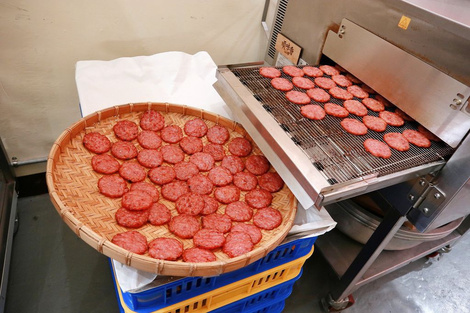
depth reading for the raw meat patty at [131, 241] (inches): 40.6
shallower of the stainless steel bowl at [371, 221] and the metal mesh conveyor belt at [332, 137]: metal mesh conveyor belt
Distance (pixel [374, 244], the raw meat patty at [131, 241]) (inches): 28.9
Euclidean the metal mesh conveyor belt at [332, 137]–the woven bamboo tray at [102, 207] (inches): 24.4
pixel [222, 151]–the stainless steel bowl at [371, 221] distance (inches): 22.8
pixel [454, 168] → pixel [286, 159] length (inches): 16.5
